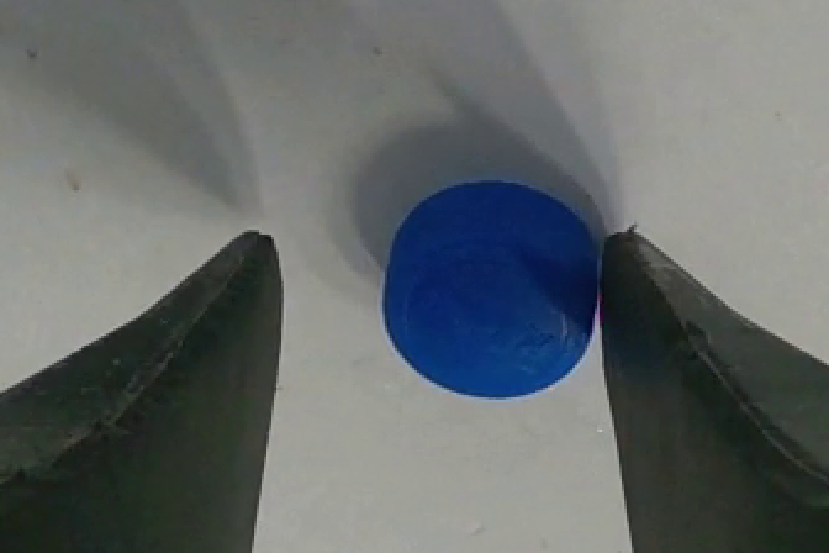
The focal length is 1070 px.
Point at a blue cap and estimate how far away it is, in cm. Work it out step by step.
Location: (492, 265)
Edge pixels: (479, 396), (502, 183)
Apparent size = √((502 − 479)² + (396 − 183)²) = 214 px
Real size ≈ 3.1 cm
Depth = focal length × real size ÷ apparent size = 1070 × 3.1 ÷ 214 = 15.5 cm
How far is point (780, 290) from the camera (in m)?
0.152
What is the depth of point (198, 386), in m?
0.097
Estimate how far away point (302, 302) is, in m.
0.164
